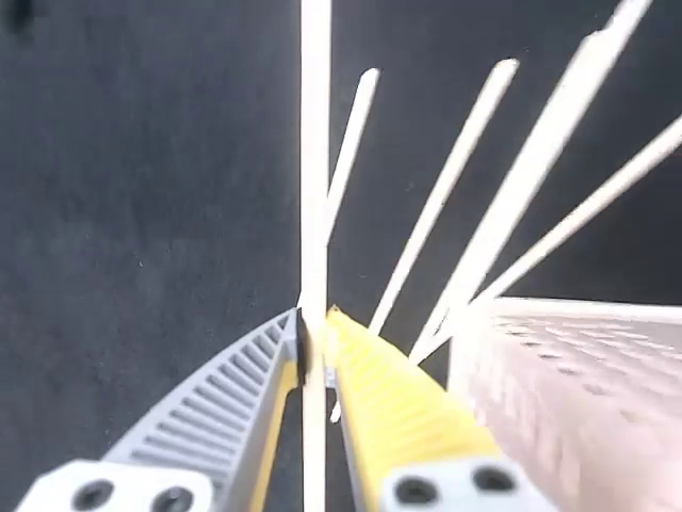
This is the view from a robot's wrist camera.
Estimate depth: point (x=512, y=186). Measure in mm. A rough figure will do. About 249 mm
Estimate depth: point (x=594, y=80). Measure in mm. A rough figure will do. About 242 mm
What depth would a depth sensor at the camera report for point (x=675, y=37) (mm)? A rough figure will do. About 239 mm
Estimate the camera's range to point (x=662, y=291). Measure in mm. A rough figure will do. About 257 mm
